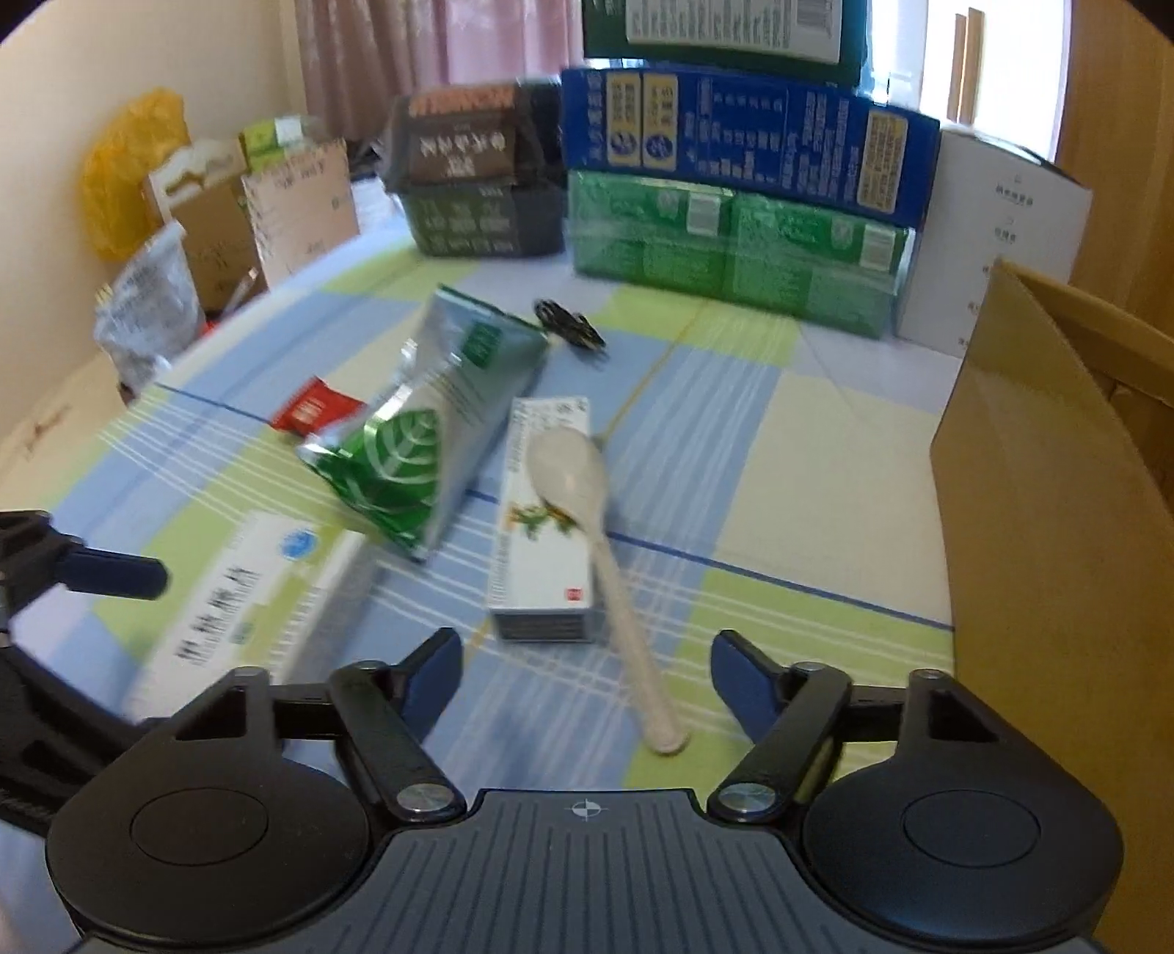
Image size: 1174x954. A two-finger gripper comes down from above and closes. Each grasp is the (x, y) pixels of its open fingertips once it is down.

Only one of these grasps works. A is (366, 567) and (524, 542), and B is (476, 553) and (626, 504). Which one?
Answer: B

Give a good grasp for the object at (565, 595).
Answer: [[470, 575], [637, 545]]

